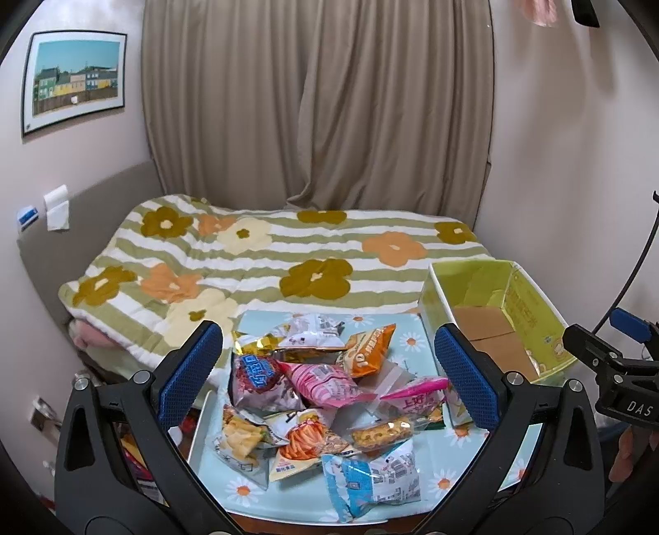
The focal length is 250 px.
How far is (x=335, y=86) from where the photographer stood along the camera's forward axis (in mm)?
1145

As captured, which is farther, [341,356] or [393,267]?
[393,267]

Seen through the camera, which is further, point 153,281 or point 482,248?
point 482,248

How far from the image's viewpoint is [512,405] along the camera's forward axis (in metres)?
0.052

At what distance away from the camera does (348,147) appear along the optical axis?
1.348m

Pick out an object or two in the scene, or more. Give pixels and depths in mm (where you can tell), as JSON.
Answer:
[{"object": "carrot-print bag", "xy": [307, 446], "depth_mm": 244}, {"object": "orange bag", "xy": [368, 350], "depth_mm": 383}, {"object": "purple bag", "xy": [257, 376], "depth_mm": 323}, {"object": "pink bag", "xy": [329, 382], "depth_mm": 302}, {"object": "blue-white bag", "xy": [370, 481]}, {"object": "box", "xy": [531, 312], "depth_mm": 414}]

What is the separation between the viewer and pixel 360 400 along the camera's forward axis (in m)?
0.324

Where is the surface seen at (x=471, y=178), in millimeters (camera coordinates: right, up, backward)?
(881, 454, -1356)

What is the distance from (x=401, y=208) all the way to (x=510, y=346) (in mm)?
1239

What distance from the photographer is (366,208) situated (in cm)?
158.7

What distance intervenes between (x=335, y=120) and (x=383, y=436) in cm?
140.8

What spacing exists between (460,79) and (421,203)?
2.861ft

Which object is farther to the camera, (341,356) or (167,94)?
(167,94)

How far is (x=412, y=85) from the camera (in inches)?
45.37

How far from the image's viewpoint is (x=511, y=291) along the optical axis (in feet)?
1.634

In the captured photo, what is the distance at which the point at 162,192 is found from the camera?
1.408 m

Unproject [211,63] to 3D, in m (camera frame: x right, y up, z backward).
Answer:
(-0.702, 1.124, -1.085)

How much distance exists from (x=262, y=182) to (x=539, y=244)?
1595 mm
